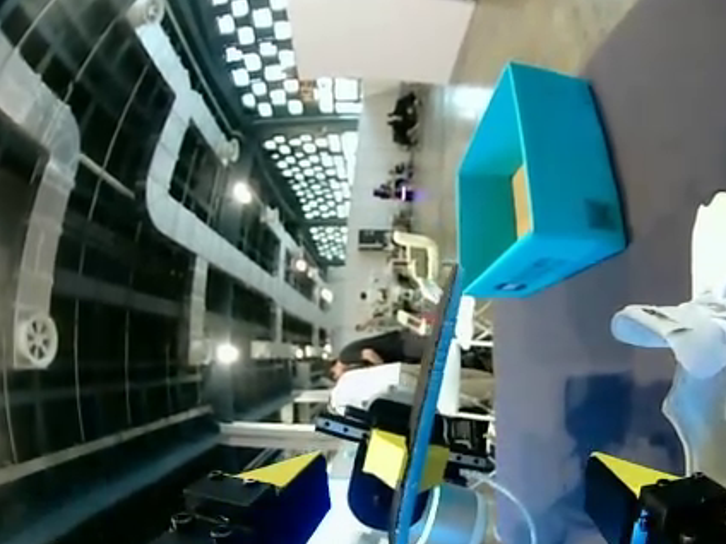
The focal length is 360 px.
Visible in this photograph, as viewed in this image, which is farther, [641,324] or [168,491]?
[168,491]

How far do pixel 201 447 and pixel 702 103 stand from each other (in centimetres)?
724.3

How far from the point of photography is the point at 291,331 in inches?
309.66

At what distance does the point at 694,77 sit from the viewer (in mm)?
223

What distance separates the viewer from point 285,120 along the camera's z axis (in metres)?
7.446

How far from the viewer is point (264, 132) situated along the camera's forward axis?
24.738 feet

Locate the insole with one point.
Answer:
(427,421)

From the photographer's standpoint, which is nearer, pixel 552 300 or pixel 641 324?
pixel 641 324

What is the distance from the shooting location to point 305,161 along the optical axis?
304.77 inches

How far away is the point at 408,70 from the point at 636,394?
6.171 metres

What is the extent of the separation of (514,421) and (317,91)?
719.5 centimetres

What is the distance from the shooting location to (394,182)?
718.5cm

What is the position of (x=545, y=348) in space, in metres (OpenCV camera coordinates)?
(0.335, 0.138, 0.594)

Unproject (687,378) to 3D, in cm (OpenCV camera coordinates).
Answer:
(21.7, 6.7, 16.2)

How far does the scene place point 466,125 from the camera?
4143 millimetres

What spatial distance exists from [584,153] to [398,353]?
108.51 inches

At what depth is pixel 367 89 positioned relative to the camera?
22.321 feet

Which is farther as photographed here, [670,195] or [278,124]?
[278,124]
